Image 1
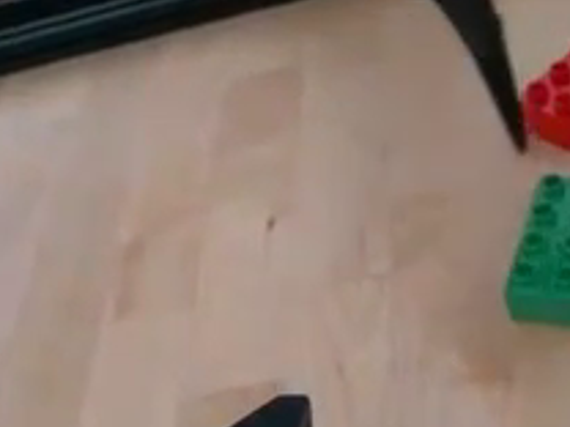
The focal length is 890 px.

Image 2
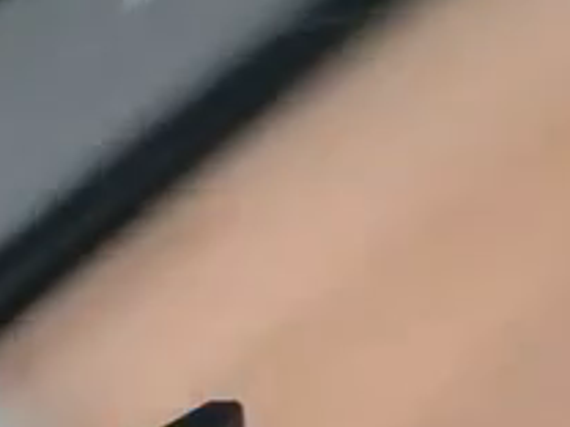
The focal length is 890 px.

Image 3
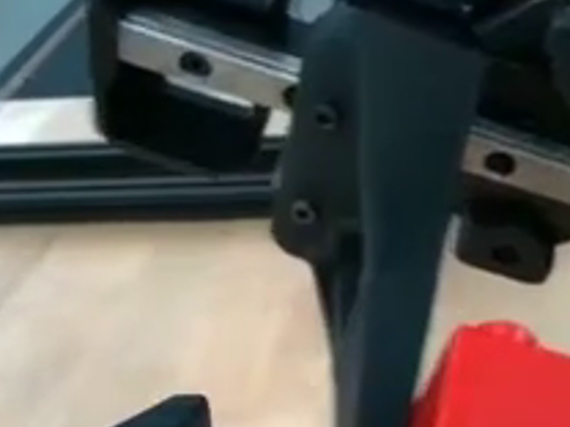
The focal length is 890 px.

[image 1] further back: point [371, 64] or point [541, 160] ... point [371, 64]
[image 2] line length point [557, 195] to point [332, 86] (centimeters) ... 9.6
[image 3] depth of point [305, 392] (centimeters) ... 43.8
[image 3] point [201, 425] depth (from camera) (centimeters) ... 10.5
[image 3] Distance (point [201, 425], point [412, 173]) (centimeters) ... 6.1
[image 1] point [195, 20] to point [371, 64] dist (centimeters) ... 14.0
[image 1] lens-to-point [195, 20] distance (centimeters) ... 58.6
